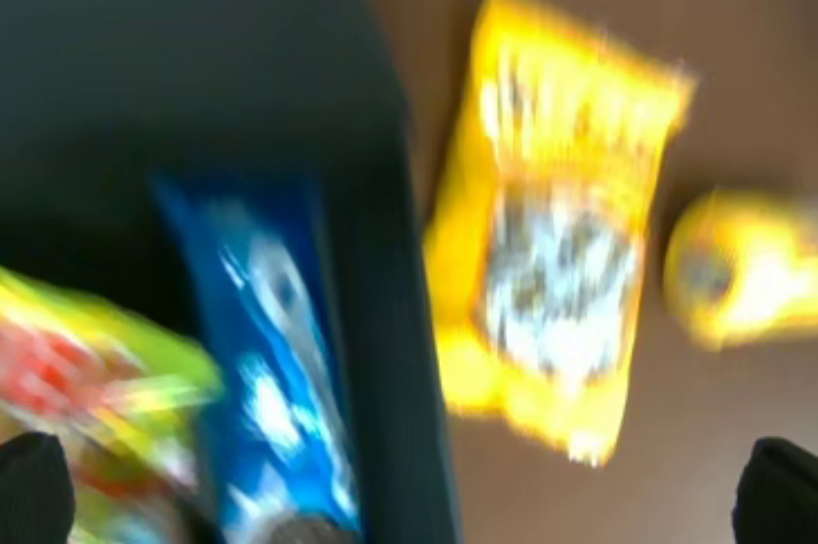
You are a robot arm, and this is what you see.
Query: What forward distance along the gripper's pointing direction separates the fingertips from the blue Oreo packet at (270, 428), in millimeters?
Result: roughly 103 millimeters
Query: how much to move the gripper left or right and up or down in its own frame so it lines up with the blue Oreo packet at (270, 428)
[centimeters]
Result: 4 centimeters left, 9 centimeters down
